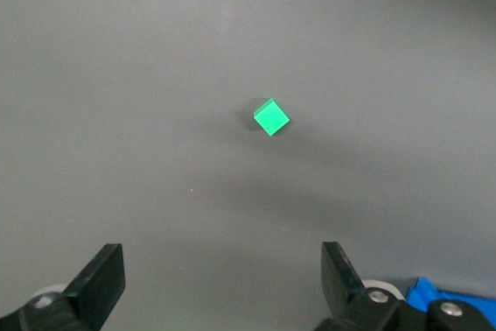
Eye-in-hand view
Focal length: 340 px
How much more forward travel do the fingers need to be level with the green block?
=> Around 32.6 cm
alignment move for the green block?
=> 4.6 cm to the right, 6.4 cm up
